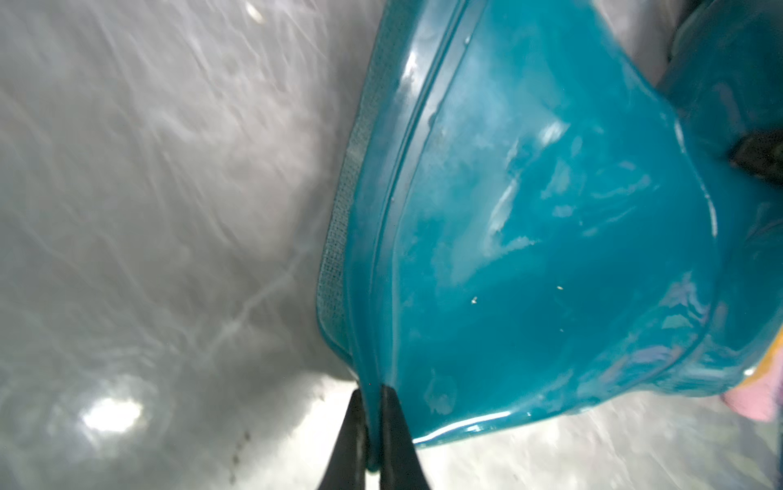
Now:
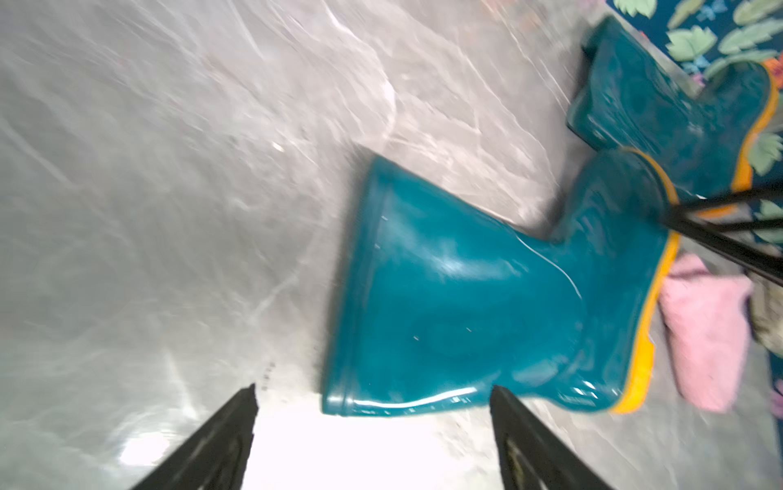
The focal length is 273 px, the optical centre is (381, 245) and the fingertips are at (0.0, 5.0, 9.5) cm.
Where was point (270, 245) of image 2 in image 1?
[240, 216]
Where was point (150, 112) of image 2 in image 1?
out of view
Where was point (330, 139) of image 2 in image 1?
[354, 12]
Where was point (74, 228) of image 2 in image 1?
out of view
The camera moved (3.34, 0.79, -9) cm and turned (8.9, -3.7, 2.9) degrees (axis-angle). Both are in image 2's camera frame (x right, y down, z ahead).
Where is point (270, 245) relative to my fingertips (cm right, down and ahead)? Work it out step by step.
Same point in image 1: (240, 216)
Lens distortion: small
With the camera's turn undone = (240, 216) rotated by (-8.9, 3.7, -2.9) degrees = (262, 265)
Shift in y = 265 - 245 = 20 px
Pixels from centre = 265 - 245 = 20 px
Depth = (focal length × move down - pixels from centre × move ahead) / shift = (273 × 0.79 - 20 × (-9)) / 20 = (215.67 - (-180)) / 20 = 395.67 / 20 = 19.8 cm
Right of the camera = (x - centre x) × depth / focal length = (270 - 381) × 19.8 / 273 = -8.1 cm
Down from the camera = (y - centre y) × depth / focal length = (245 - 245) × 19.8 / 273 = 0.0 cm
Offset = (right, down, depth) - fingertips = (-8.1, 0.0, 19.8) - (0.0, 5.0, 9.5) = (-8.1, -5.0, 10.3) cm
If I closed now, would that point be between the fingertips? no
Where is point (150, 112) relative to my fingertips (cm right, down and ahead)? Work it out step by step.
Same point in image 1: out of view, so can't triangulate
Estimated depth ≈ 17.5 cm
Right of the camera ≈ -14.8 cm
Down from the camera ≈ -8.0 cm
Offset = (right, down, depth) - fingertips = (-14.8, -8.0, 17.5) - (0.0, 5.0, 9.5) = (-14.8, -13.0, 8.0) cm
If I closed now, would that point be between the fingertips? no
